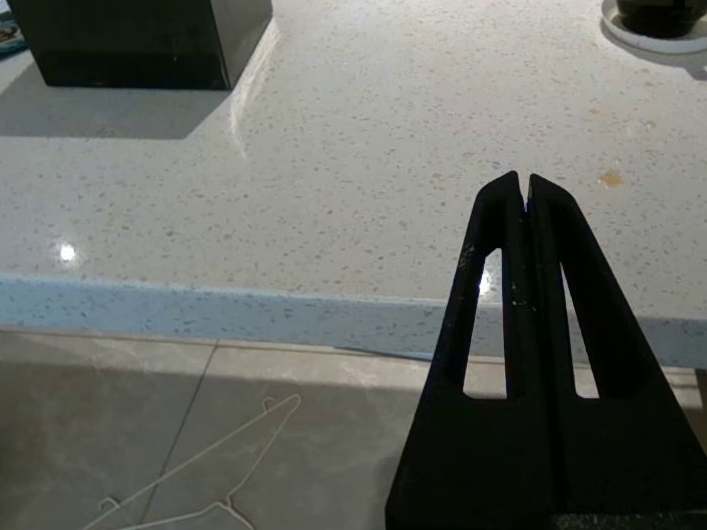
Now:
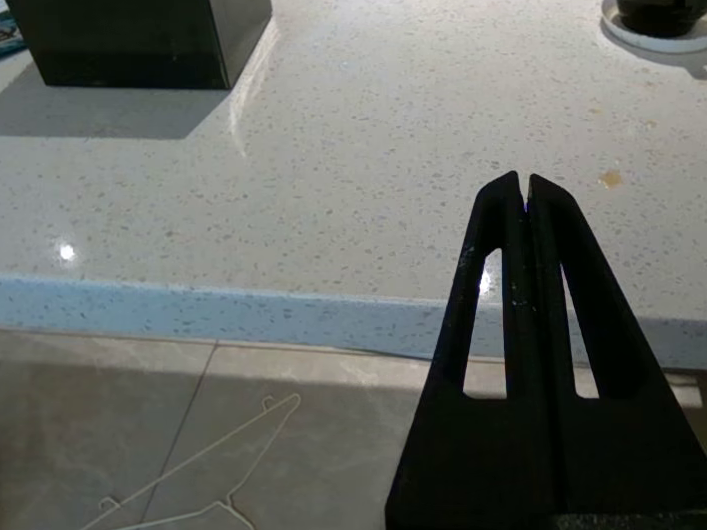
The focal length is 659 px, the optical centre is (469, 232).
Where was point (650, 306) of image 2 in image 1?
[650, 306]
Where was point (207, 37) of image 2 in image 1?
[208, 38]
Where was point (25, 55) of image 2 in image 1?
[26, 55]
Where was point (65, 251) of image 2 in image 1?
[66, 251]
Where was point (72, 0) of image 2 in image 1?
[73, 1]
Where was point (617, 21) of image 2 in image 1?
[617, 22]
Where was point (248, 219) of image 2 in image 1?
[249, 219]
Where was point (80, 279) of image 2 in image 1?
[81, 279]
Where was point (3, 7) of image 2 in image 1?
[4, 8]
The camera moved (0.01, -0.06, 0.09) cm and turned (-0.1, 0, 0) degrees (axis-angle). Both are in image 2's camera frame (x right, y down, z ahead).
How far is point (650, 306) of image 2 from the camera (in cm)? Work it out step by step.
In image 1: (650, 306)
Lens distortion: small
Corrected for the turn = (650, 306) rotated by (0.1, 0, 0) degrees = (650, 305)
Disparity in y = 305 − 306 = -1 px, too small to triangulate
Estimated depth ≈ 32.5 cm
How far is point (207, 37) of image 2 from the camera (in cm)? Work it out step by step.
In image 1: (208, 38)
Lens distortion: small
Corrected for the turn = (208, 38) rotated by (0.1, 0, 0) degrees = (208, 37)
Disparity in x = 208 − 207 = 1 px, too small to triangulate
Estimated depth ≈ 43.7 cm
